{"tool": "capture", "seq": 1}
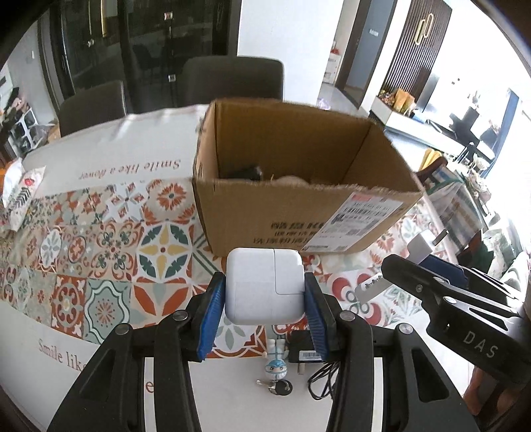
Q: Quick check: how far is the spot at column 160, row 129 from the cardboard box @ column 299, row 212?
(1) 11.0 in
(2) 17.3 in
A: (2) 17.3 in
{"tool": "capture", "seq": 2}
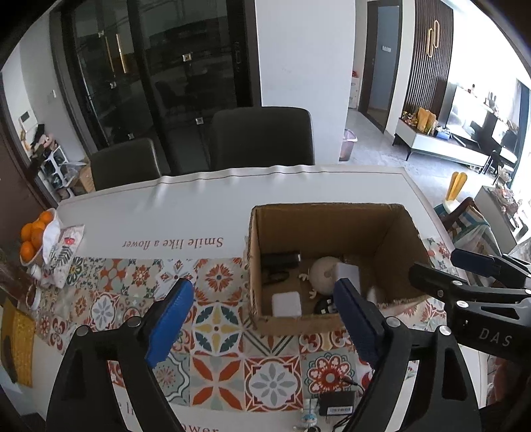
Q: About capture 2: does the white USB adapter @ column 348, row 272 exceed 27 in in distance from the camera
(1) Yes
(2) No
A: (2) No
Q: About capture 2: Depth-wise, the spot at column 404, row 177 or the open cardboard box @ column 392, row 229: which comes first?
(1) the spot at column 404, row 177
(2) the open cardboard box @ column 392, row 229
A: (2) the open cardboard box @ column 392, row 229
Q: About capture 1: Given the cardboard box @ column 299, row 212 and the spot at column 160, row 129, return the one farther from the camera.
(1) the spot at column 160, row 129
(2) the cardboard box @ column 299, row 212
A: (1) the spot at column 160, row 129
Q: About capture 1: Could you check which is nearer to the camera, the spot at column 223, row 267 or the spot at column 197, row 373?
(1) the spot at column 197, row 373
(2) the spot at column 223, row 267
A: (1) the spot at column 197, row 373
